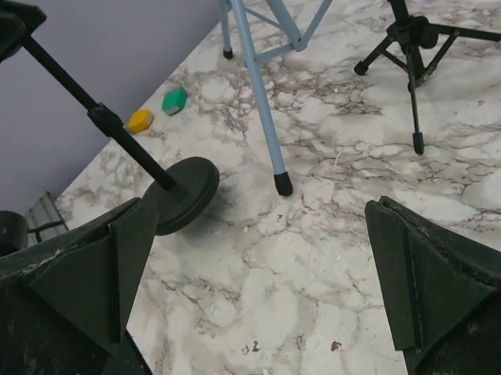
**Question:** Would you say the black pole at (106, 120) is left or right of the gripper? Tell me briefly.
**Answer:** Looks like left.

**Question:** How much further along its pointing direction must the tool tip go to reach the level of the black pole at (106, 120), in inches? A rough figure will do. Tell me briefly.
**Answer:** Approx. 7 in.

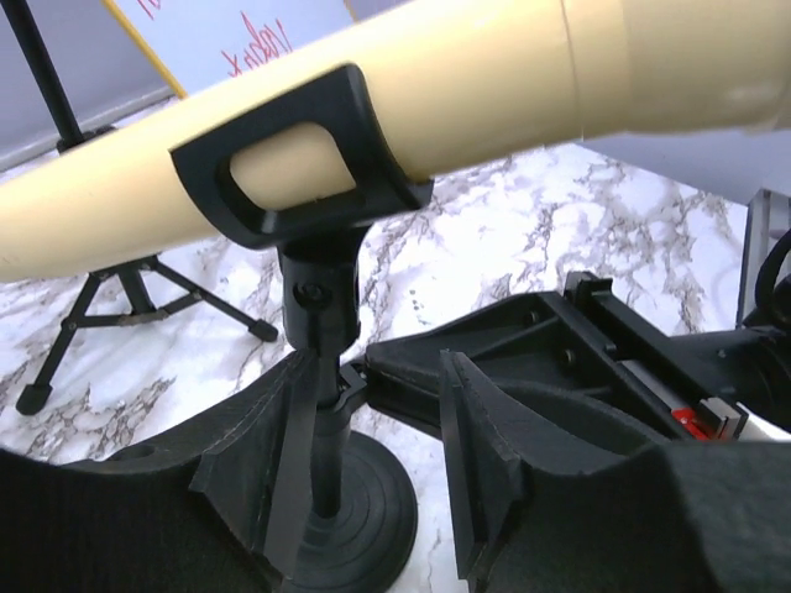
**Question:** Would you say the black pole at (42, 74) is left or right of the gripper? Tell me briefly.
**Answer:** Looks like left.

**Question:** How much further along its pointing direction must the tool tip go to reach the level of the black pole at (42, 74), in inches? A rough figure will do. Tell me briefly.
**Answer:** Approx. 6 in.

